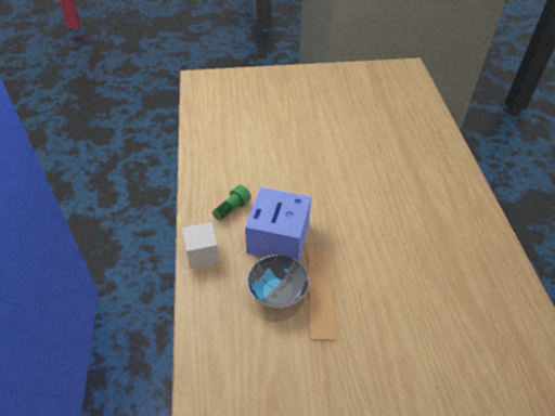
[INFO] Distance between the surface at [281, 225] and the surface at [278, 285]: 3 inches
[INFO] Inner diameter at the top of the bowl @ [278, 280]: 3 inches
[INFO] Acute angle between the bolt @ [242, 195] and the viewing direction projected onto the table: 38°
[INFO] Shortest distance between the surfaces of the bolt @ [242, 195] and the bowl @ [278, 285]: 4 inches
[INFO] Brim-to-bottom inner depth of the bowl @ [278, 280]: 1 inch
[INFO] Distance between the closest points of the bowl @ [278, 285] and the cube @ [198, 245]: 2 inches
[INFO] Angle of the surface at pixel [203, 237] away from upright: 90°
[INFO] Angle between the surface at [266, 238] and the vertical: 0°
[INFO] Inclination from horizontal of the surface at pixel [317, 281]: 0°
